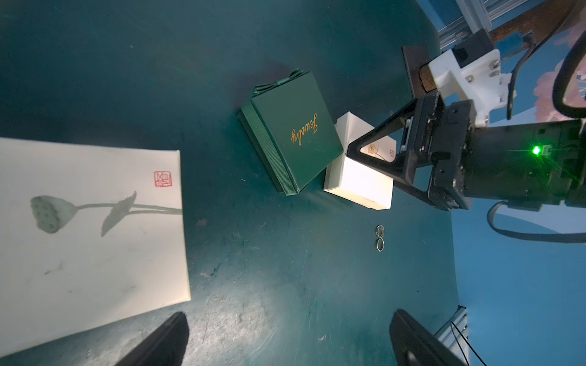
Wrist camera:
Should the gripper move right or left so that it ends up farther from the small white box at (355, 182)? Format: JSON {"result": "left"}
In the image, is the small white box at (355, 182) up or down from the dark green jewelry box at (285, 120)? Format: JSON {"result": "down"}
